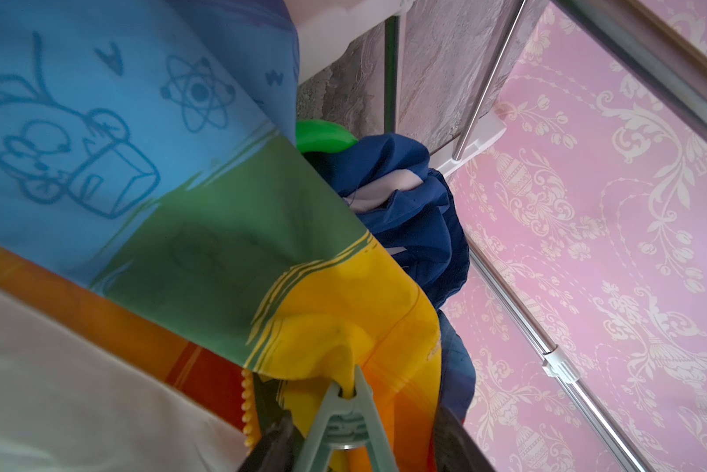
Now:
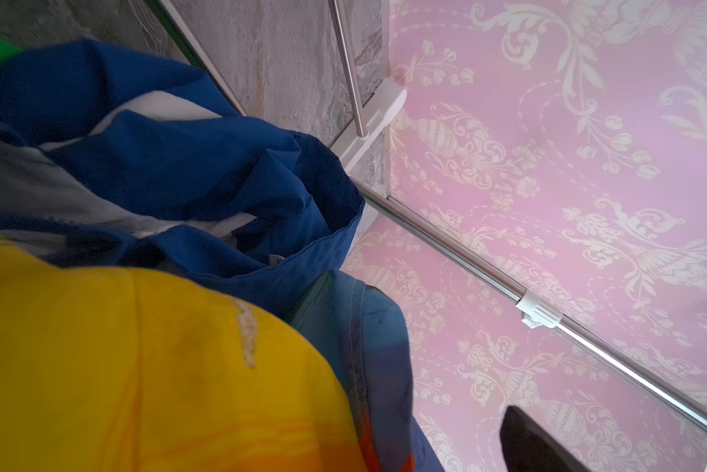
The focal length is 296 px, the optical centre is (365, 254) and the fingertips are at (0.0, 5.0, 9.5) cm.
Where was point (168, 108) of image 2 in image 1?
[407, 182]
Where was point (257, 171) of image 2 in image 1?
[424, 222]
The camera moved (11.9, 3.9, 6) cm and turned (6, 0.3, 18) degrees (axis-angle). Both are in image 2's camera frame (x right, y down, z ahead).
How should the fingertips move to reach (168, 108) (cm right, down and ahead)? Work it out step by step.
Same point in image 1: (407, 182)
Lens distortion: small
With the camera's turn undone = (407, 182) rotated by (-6, -0.3, -18) degrees = (386, 205)
Disparity in x = 386 - 168 = 218 px
Pixels from centre = 386 - 365 = 21 px
Depth = (focal length * move right - pixels from centre * move ahead) / disparity = (296 * 11.9 - 21 * 6) / 218 = (3522.4 - 126) / 218 = 3396.4 / 218 = 15.6 cm
Right of the camera: about -10.4 cm
Down from the camera: about -7.2 cm
From the fingertips = (right, down, depth) - fingertips = (-10.4, -7.2, 15.6) - (0.0, 5.0, 9.5) = (-10.4, -12.2, 6.1) cm
Would closing now pinch that exact spot? no
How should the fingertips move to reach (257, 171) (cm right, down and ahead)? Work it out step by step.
Same point in image 1: (424, 222)
Lens distortion: small
With the camera's turn undone = (424, 222) rotated by (-6, -0.3, -18) degrees = (414, 236)
Disparity in x = 414 - 257 = 157 px
Pixels from centre = 414 - 365 = 49 px
Depth = (focal length * move right - pixels from centre * move ahead) / disparity = (296 * 11.9 - 49 * 6) / 157 = (3522.4 - 294) / 157 = 3228.4 / 157 = 20.6 cm
Right of the camera: about -7.5 cm
Down from the camera: about -5.4 cm
From the fingertips = (right, down, depth) - fingertips = (-7.5, -5.4, 20.6) - (0.0, 5.0, 9.5) = (-7.5, -10.4, 11.1) cm
Would closing now pinch that exact spot? no
